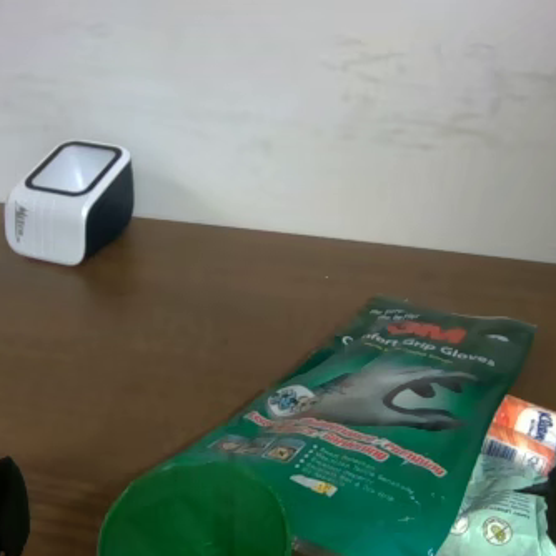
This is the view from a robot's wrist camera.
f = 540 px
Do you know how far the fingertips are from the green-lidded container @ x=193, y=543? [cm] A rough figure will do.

The green-lidded container @ x=193, y=543 is 11 cm away.

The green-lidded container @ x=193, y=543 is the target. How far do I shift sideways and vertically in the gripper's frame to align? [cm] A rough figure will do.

Shift 3 cm left and 8 cm down.

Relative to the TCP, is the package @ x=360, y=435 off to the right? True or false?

true

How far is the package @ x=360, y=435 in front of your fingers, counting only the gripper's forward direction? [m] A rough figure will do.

The package @ x=360, y=435 is 0.16 m ahead.

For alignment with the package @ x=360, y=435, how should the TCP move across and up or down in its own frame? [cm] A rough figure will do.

You'd move 4 cm right and 11 cm down.

